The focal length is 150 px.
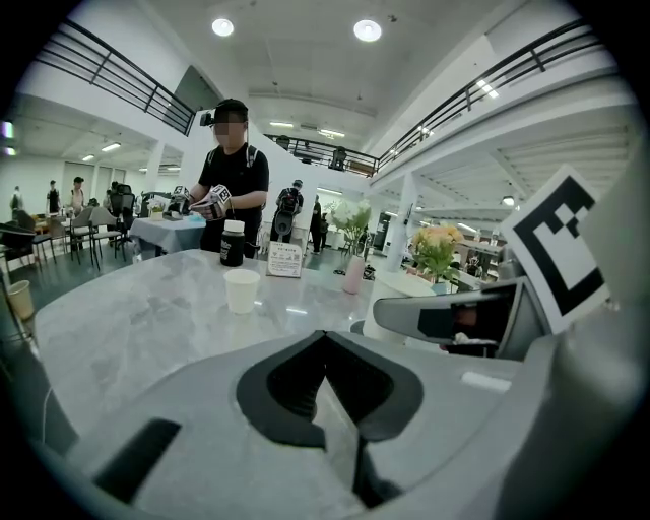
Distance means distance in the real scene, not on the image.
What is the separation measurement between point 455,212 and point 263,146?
388.3cm

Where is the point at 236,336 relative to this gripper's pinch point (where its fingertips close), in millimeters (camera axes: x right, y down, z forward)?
(-155, 83, 108)

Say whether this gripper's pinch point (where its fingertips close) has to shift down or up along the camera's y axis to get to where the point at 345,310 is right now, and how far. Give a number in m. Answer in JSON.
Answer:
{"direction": "down", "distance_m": 0.091}

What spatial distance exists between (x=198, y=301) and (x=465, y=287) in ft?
11.541

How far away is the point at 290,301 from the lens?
37.5 cm

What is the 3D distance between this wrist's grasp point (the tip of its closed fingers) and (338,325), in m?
0.231

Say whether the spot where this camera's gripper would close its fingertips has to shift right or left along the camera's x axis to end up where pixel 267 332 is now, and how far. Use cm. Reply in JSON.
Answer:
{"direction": "left", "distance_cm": 11.0}

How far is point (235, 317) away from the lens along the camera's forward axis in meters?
0.261

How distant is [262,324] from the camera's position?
266mm

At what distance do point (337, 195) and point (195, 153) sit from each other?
436.8 cm

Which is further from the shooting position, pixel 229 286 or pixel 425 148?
pixel 425 148

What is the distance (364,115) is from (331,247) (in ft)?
16.871

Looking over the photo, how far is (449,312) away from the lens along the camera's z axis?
0.077 meters

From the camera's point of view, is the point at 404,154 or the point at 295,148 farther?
the point at 295,148

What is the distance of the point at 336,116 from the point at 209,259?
654.7 cm

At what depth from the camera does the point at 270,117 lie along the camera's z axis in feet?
14.754

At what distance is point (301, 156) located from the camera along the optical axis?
444.2 centimetres

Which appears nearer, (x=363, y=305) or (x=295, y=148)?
(x=363, y=305)

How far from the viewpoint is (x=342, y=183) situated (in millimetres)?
4670

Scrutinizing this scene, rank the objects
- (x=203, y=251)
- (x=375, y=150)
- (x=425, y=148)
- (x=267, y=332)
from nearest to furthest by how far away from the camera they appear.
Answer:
(x=267, y=332)
(x=203, y=251)
(x=425, y=148)
(x=375, y=150)

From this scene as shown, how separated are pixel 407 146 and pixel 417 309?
4.459 m

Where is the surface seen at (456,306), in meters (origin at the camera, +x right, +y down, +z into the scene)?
(0.081, 0.031, 0.075)

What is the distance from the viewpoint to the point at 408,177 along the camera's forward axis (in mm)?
2667

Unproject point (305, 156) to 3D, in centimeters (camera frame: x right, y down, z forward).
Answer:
(-63.2, -320.6, 447.0)

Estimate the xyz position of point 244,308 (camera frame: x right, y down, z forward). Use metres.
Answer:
(-0.161, 0.106, 0.278)

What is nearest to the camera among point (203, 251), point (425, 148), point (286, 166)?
point (203, 251)

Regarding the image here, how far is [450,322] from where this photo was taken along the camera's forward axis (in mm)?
75
